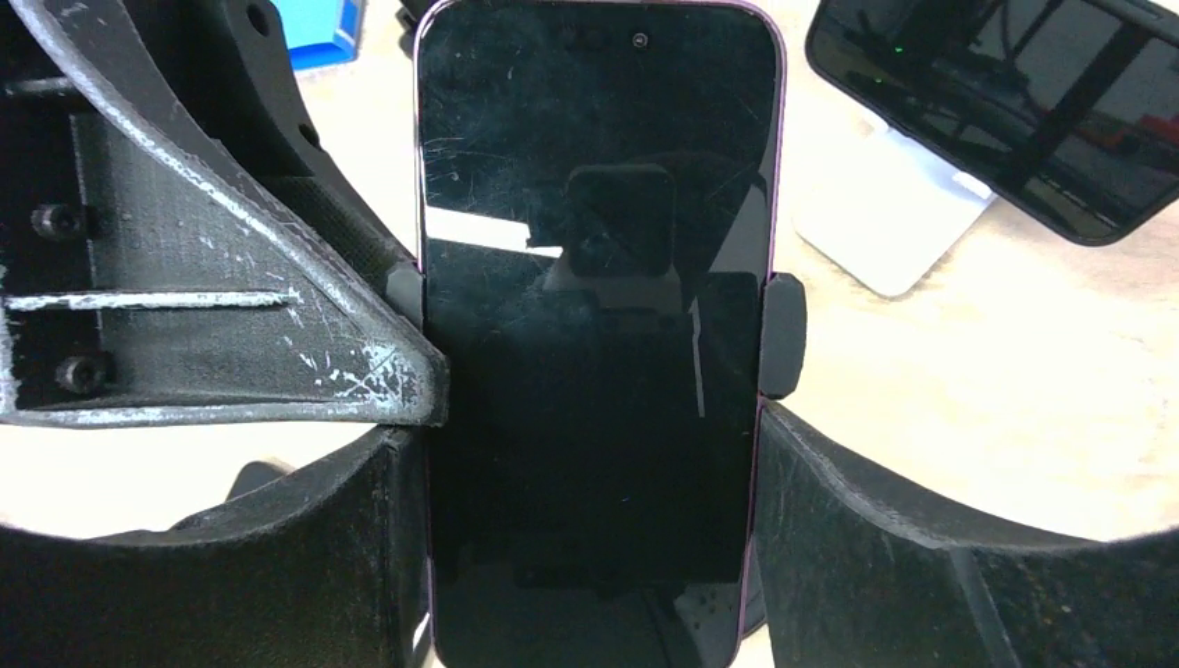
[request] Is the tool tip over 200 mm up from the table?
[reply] No
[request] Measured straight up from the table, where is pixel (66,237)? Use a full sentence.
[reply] Measured up from the table, pixel (66,237) is at 221 mm.
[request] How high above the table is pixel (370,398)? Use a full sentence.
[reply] Relative to the table, the height of pixel (370,398) is 199 mm.
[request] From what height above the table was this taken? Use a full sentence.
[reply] The lens's height over the table is 298 mm.
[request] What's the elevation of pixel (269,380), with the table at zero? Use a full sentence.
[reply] Relative to the table, the height of pixel (269,380) is 202 mm.
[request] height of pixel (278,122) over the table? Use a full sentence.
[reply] Relative to the table, the height of pixel (278,122) is 195 mm.
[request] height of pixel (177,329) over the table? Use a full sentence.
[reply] Pixel (177,329) is 208 mm above the table.
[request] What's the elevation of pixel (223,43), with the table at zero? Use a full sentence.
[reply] Pixel (223,43) is 205 mm above the table.
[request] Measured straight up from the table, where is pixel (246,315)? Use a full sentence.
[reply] Relative to the table, the height of pixel (246,315) is 208 mm.
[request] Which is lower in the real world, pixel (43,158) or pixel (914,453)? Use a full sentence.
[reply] The one that's lower is pixel (914,453).
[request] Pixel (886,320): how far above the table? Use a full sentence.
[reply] Pixel (886,320) is 0 mm above the table.
